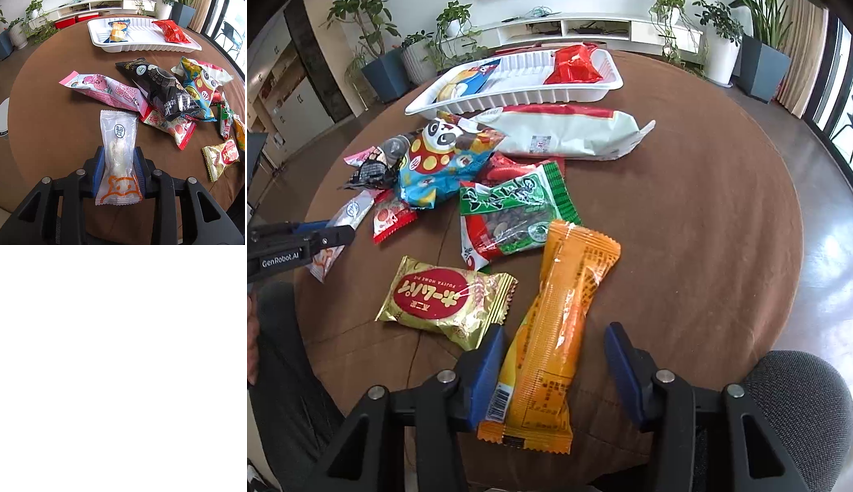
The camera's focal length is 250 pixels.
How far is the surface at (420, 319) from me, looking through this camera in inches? 4.8
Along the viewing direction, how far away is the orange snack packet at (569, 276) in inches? 4.9
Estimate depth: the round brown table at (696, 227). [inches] 6.0
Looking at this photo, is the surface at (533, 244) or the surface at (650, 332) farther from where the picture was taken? surface at (533, 244)
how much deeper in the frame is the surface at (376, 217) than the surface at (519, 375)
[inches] 2.9
